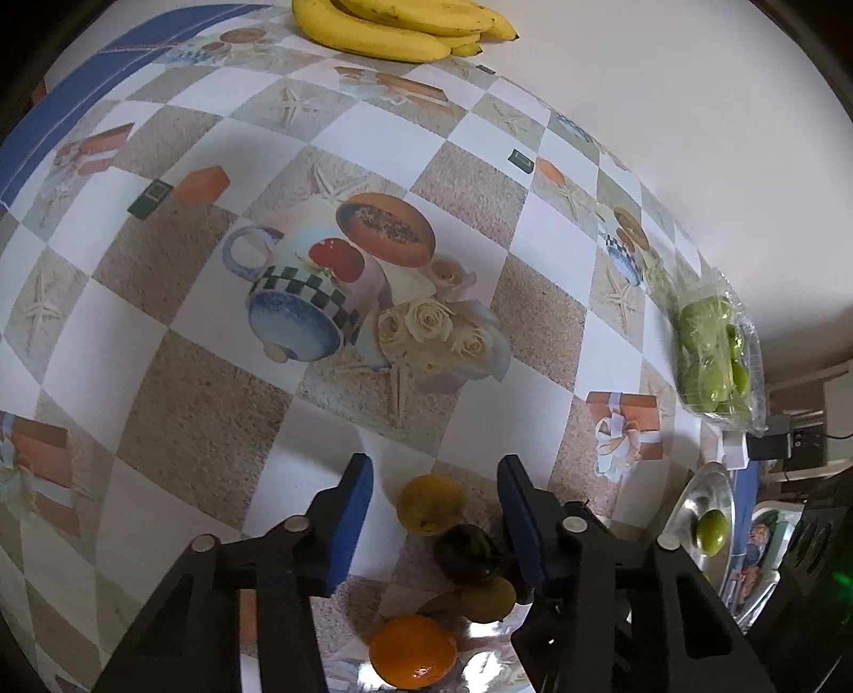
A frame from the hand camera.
the yellow fruit at (431,504) how wide
I need it in metres. approximately 0.027 meters
Give the depth of the yellow fruit at (431,504) relative to the camera. I need it in metres. approximately 0.115 meters
Where along the depth axis is the dark fruit at (466,554), counting from the camera, in metres? approximately 0.117 meters
How far from the camera would you say the orange at (413,653) is, in metres? approximately 0.093 meters
